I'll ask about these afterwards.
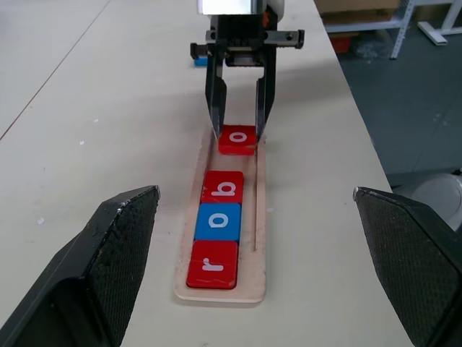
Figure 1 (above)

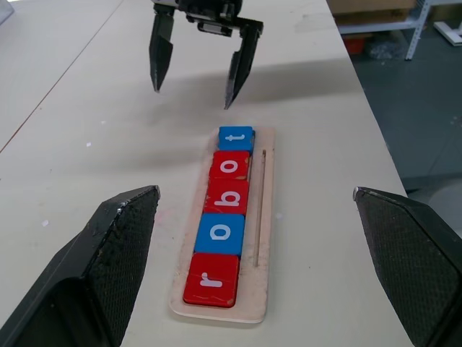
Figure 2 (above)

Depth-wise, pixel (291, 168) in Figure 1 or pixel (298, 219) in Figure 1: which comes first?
pixel (298, 219) in Figure 1
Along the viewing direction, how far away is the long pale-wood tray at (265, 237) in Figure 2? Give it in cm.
19.1
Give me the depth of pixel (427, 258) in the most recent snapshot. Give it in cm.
6.5
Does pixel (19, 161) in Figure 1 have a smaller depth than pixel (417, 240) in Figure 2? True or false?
False
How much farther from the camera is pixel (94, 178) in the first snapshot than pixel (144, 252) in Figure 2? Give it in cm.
15.4
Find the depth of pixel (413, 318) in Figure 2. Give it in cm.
7.0
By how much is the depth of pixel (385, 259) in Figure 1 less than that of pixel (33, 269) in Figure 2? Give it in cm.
10.7
